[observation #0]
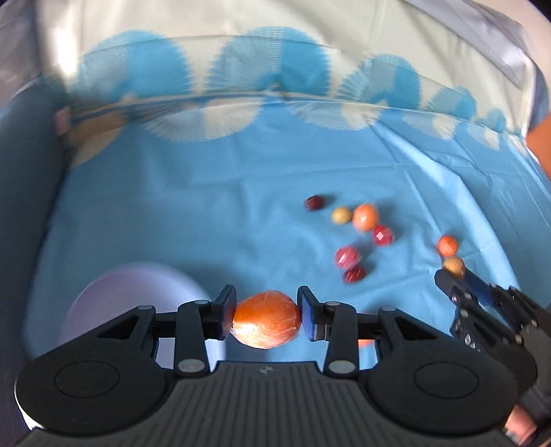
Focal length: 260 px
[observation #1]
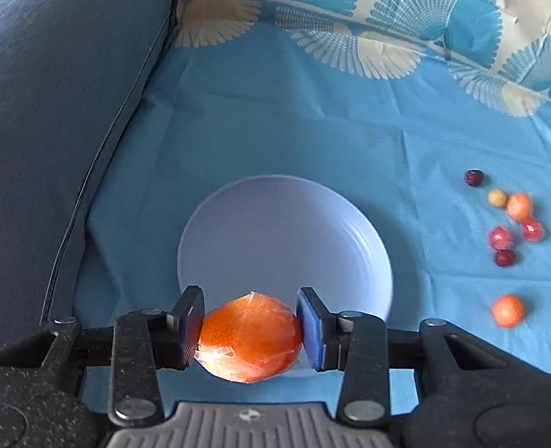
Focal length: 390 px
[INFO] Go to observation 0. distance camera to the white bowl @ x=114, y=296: 26.1 centimetres.
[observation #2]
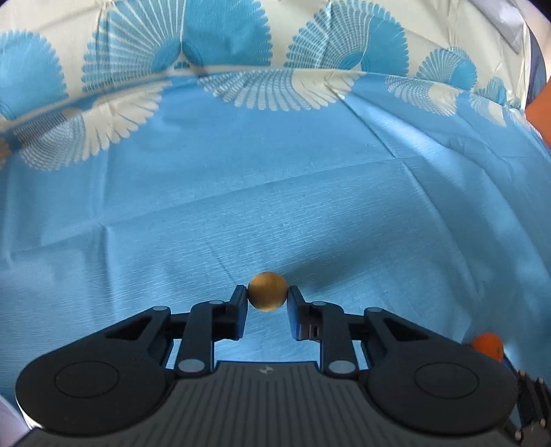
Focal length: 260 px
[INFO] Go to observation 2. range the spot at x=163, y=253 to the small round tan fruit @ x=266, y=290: 9.6 centimetres.
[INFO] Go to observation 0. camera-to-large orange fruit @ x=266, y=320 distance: 12.0 centimetres.
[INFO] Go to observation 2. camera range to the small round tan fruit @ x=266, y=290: 13.7 centimetres.
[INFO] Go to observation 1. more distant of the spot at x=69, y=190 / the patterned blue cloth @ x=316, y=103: The patterned blue cloth @ x=316, y=103.
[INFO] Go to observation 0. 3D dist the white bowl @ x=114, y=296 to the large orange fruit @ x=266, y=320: 23.6 centimetres.
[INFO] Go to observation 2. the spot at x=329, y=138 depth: 27.4 centimetres.
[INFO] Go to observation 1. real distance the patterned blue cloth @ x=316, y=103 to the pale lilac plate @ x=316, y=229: 20.4 centimetres.
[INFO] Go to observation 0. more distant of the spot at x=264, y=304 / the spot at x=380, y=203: The spot at x=380, y=203.
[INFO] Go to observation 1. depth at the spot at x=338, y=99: 51.9 centimetres.
